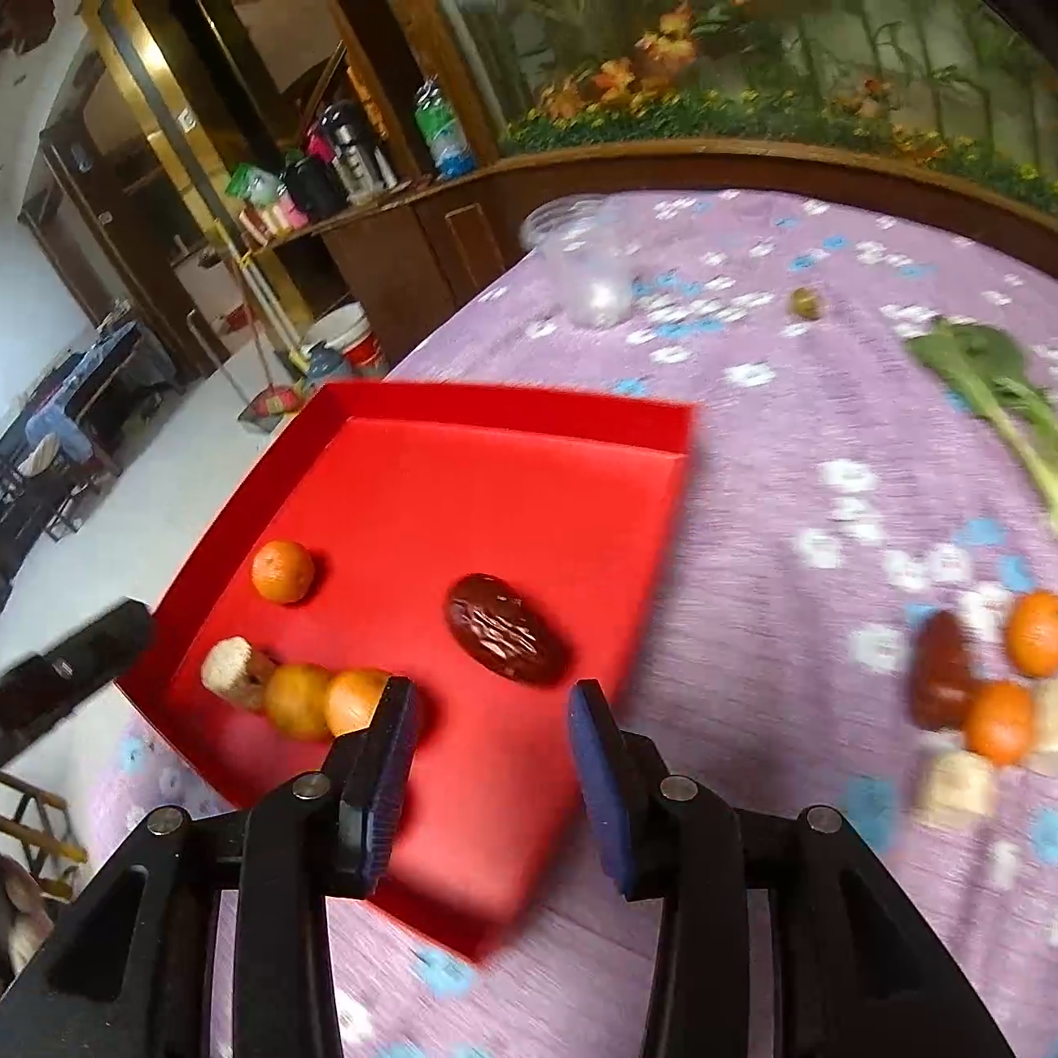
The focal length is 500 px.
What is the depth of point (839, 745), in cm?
13.7
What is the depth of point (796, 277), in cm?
30.5
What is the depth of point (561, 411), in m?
0.247
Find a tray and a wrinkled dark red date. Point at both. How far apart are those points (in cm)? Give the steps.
Tray: pixel (408, 487), depth ≈ 27.5 cm
Wrinkled dark red date: pixel (489, 618), depth ≈ 18.7 cm
Gap across the image ≈ 7.8 cm
Depth gap = 27.5 - 18.7 = 8.8 cm
Total distance = √(gap across the image² + depth gap²) = √(7.8² + 8.8²) = 11.8 cm
